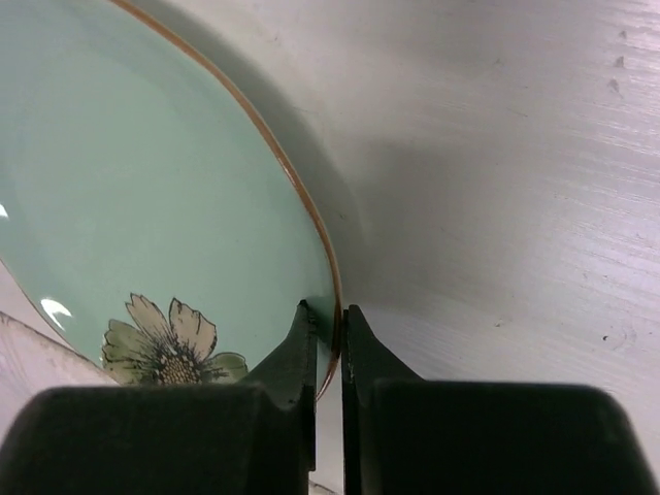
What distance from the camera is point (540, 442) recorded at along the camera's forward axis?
0.031 m

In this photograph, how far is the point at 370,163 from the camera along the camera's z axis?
0.122 metres

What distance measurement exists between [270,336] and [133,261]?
7.2 centimetres

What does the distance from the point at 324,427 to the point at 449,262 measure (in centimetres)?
11.5

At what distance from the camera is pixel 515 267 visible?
119 mm

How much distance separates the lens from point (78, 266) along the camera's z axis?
198 mm

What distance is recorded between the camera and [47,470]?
3.0 centimetres

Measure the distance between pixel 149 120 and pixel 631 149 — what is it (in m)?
0.145

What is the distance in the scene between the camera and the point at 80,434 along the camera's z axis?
32mm

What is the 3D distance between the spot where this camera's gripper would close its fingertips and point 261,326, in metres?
0.033

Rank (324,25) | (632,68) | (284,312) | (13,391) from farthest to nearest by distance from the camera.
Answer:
(13,391)
(284,312)
(324,25)
(632,68)

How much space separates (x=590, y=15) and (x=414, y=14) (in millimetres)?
38

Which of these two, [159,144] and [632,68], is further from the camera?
[159,144]

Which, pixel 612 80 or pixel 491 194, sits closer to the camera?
pixel 612 80

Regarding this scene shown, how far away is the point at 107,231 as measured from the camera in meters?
0.179

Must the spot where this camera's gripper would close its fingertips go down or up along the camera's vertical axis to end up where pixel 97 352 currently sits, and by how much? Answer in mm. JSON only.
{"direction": "down", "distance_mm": 32}

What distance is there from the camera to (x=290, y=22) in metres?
0.111

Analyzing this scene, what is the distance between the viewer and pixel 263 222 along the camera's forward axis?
0.142 meters

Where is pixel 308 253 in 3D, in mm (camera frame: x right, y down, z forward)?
(-9, 1, 140)

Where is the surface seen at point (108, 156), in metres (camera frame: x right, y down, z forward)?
(-0.088, -0.037, 0.157)

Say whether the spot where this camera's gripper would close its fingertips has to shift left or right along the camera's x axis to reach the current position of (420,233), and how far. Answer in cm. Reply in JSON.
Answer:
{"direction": "right", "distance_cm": 2.8}

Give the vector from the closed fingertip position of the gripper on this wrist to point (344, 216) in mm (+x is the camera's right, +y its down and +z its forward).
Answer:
(5, -35, -15)

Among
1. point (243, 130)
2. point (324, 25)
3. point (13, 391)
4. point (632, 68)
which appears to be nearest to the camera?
point (632, 68)

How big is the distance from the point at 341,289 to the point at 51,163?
13.6 cm

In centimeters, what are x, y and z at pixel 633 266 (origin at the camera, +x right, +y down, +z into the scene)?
(7.9, 0.4, 10.6)

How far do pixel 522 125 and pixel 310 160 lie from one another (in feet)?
0.201

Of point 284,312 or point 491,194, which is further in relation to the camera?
point 284,312
